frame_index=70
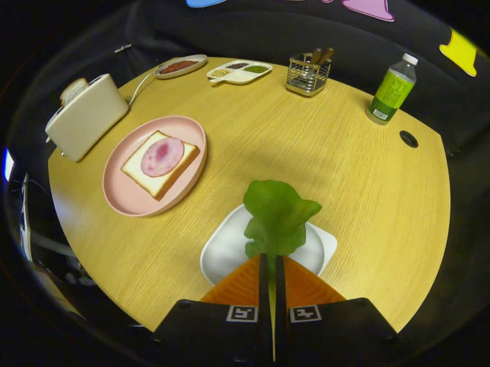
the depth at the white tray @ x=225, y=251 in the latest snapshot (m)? about 0.208 meters
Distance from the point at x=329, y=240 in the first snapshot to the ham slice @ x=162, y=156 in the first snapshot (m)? about 0.276 meters
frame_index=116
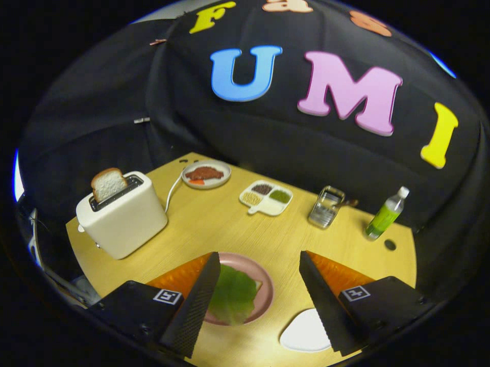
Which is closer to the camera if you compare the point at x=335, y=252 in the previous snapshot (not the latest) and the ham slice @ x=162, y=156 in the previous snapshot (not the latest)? the point at x=335, y=252 in the previous snapshot (not the latest)
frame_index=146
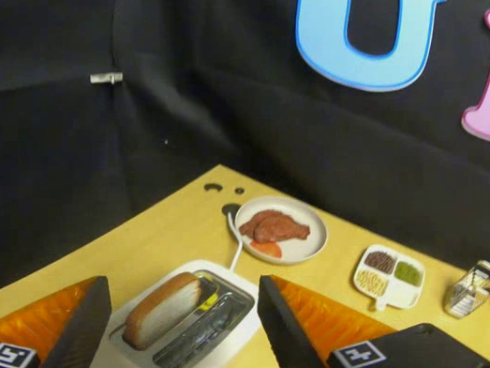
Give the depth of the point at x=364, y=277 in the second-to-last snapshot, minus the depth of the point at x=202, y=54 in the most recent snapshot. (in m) -0.653 meters
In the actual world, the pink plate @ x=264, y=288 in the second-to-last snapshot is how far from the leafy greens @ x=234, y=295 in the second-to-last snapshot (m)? about 0.067 meters
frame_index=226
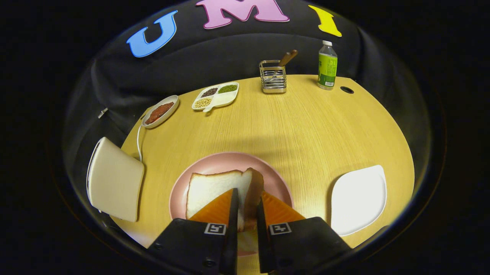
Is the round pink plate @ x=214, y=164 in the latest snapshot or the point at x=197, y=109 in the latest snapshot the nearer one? the round pink plate @ x=214, y=164 in the latest snapshot
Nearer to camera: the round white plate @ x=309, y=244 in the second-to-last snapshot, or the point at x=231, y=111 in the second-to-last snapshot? the round white plate @ x=309, y=244 in the second-to-last snapshot
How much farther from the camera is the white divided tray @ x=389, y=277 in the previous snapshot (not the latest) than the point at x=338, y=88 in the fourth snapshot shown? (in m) 0.217 meters
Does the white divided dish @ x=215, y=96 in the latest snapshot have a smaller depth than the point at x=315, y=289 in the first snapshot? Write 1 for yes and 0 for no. 0
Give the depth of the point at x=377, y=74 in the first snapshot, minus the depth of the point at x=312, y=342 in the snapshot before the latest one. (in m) 0.254 meters
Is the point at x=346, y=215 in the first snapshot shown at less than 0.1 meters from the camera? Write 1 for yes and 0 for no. 0
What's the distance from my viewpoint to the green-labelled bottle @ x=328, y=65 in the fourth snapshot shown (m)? about 0.247 meters
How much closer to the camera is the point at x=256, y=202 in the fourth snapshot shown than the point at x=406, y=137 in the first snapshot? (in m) 0.169 meters
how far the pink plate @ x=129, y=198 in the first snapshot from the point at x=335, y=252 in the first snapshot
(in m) about 0.316 meters
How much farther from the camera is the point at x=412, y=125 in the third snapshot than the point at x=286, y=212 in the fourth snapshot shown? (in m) 0.478 meters
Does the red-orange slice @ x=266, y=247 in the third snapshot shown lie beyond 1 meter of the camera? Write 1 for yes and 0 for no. 0
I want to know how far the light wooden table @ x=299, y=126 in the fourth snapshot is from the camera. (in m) about 0.253 meters
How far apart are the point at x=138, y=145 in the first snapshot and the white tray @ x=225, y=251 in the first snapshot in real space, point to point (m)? about 0.272 meters
